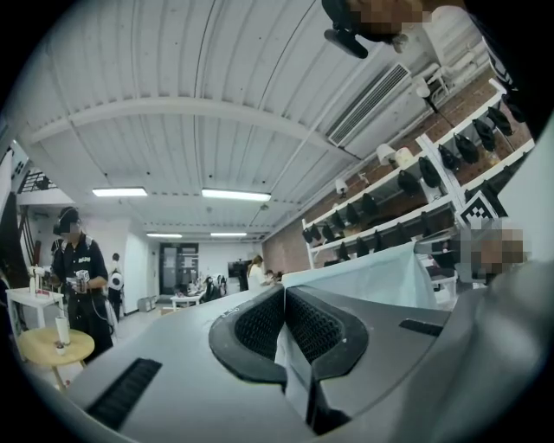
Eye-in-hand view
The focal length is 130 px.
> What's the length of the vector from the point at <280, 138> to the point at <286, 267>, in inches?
140 inches.
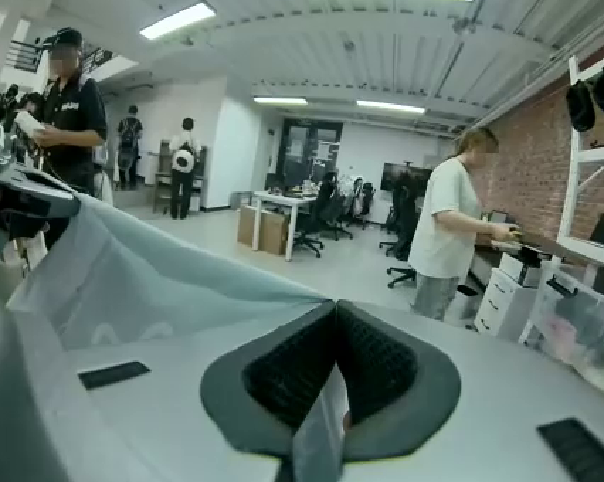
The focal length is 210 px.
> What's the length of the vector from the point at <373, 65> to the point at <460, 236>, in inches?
113 inches.
